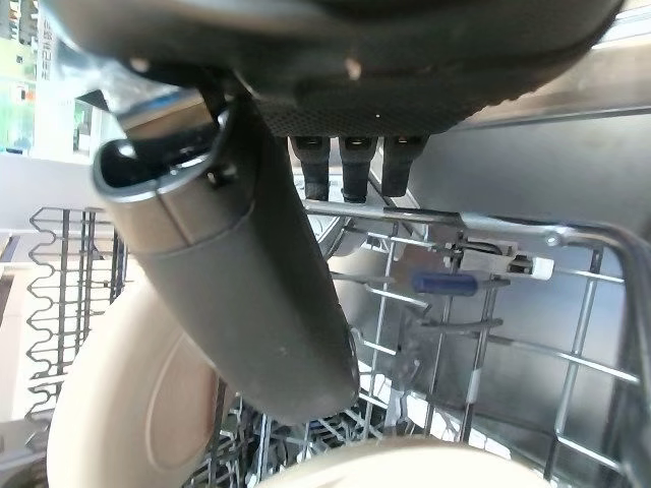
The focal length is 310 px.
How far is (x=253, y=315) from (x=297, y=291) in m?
0.010

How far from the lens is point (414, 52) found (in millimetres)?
46

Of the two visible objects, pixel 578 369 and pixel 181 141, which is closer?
pixel 181 141

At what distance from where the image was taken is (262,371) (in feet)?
0.246

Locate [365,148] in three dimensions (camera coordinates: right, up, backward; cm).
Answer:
(1.5, 3.9, -11.5)

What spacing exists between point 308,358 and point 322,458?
4.5 cm

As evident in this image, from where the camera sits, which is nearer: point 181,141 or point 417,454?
point 181,141

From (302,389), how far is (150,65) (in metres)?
0.077

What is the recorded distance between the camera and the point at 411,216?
0.398ft

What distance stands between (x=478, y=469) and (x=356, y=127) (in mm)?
106

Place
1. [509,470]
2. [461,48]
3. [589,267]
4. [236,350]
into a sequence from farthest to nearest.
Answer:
[589,267] > [509,470] > [236,350] > [461,48]

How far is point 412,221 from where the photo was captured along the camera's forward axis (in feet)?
0.400

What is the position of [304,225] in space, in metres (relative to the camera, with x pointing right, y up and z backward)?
(-0.005, 0.007, -0.069)

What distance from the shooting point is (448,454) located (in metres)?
0.095

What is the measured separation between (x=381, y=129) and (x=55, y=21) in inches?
2.36

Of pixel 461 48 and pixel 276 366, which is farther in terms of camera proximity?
pixel 276 366

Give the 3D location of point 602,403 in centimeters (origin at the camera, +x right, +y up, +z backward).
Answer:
(18.2, -9.7, -20.3)

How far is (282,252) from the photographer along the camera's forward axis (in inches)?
2.42

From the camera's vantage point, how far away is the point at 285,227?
6.2 cm

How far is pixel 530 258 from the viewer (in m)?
0.131

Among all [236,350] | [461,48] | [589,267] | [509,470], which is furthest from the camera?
[589,267]

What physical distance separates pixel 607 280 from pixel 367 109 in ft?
0.662

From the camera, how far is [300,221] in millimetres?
67
